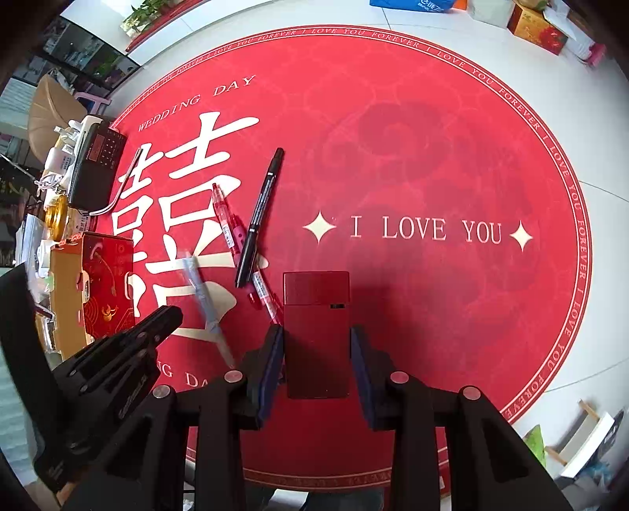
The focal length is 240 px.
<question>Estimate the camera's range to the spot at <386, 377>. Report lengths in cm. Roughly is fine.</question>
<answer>7 cm</answer>
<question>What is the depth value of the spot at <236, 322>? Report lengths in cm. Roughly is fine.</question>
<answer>22 cm</answer>
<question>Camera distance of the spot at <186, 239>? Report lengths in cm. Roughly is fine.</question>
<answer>24 cm</answer>
